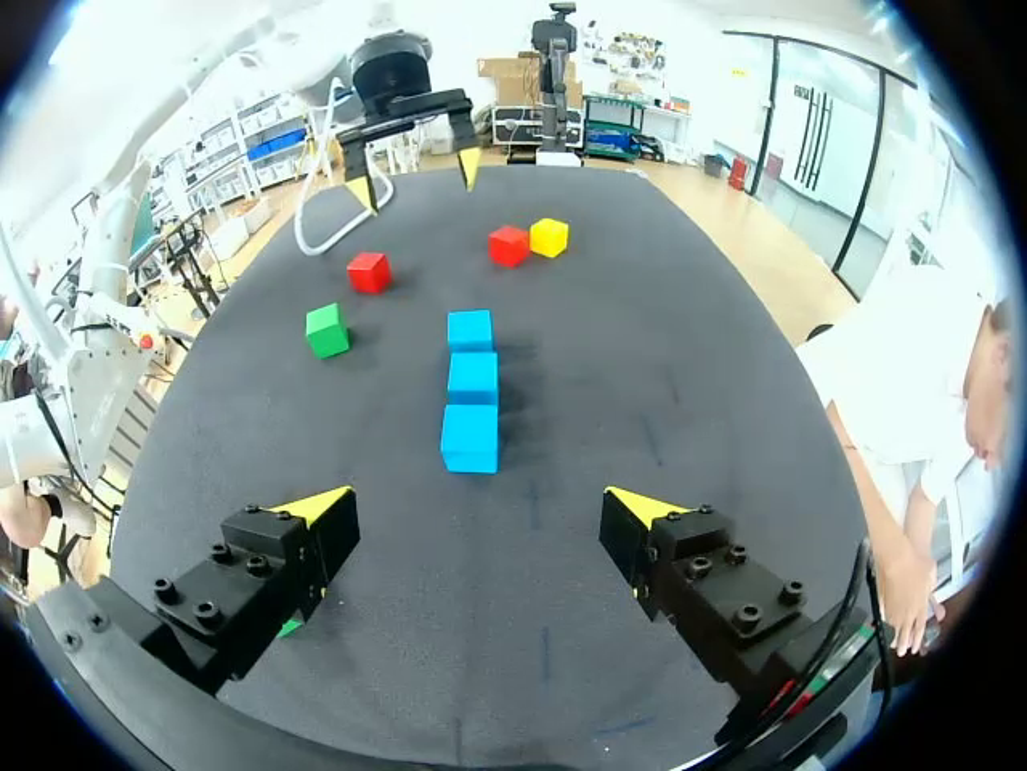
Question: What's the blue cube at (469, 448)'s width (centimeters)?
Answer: Probably around 3.0 centimeters.

